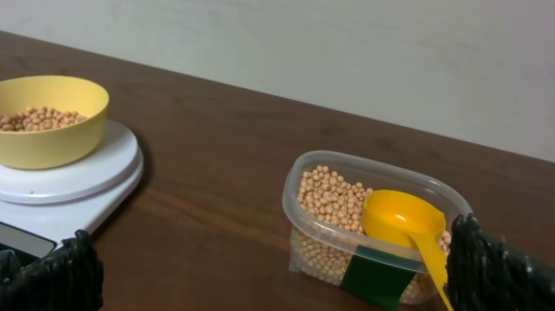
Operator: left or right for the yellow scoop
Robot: right
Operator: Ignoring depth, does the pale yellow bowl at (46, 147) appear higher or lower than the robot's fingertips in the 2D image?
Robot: higher
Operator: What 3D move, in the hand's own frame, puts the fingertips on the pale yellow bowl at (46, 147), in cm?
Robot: left: 17.9, down: 5.3, forward: 18.1
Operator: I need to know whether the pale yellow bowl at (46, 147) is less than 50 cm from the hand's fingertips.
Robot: yes
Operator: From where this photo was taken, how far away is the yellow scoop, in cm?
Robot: 27.6
